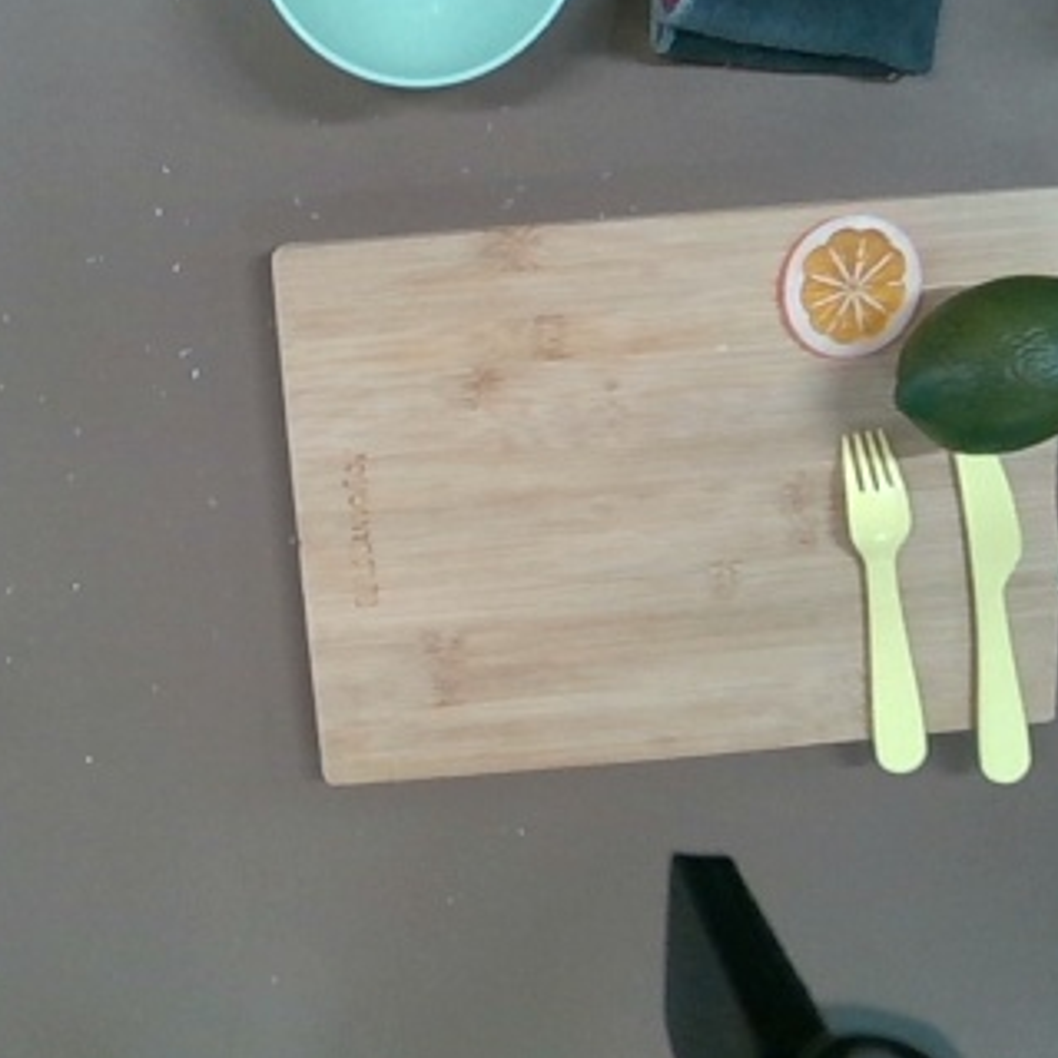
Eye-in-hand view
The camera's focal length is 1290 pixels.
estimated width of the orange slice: 2 inches
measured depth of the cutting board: 22 inches
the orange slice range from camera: 20 inches
